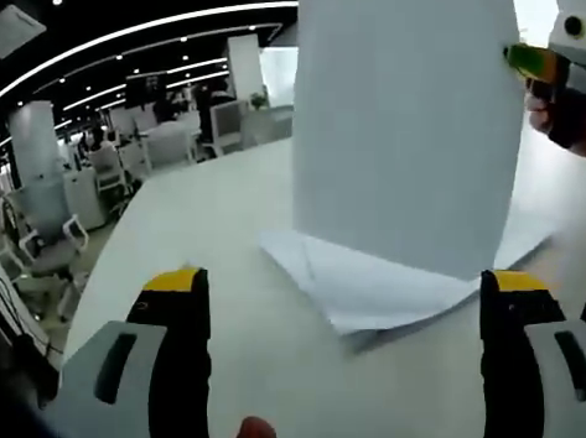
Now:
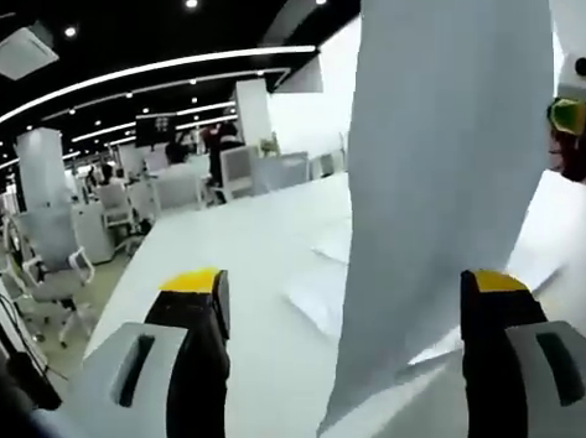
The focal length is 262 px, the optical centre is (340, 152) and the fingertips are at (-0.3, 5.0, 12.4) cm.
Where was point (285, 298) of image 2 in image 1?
[263, 252]
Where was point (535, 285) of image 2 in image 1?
[523, 253]
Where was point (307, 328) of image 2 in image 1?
[288, 287]
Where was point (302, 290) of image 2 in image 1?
[283, 245]
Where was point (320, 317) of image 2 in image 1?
[300, 275]
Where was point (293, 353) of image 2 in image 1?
[271, 313]
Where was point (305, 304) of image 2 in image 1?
[286, 261]
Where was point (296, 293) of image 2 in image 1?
[276, 248]
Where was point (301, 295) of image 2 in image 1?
[281, 250]
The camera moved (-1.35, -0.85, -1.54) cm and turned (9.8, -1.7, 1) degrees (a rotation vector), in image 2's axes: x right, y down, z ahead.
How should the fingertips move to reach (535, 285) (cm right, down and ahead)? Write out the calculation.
Same point in image 1: (523, 253)
Lens distortion: too large to triangulate
Depth ≈ 21.1 cm
Right of the camera ≈ 22.9 cm
Down from the camera ≈ 15.6 cm
Offset = (right, down, depth) − fingertips = (22.9, 15.6, 21.1) − (-0.3, 5.0, 12.4) = (23.2, 10.6, 8.7) cm
Between the fingers? no
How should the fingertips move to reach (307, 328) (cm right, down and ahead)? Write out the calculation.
Same point in image 1: (288, 287)
Lens distortion: too large to triangulate
Depth ≈ 25.1 cm
Right of the camera ≈ -3.8 cm
Down from the camera ≈ 20.5 cm
Offset = (right, down, depth) − fingertips = (-3.8, 20.5, 25.1) − (-0.3, 5.0, 12.4) = (-3.5, 15.5, 12.7) cm
Between the fingers? no
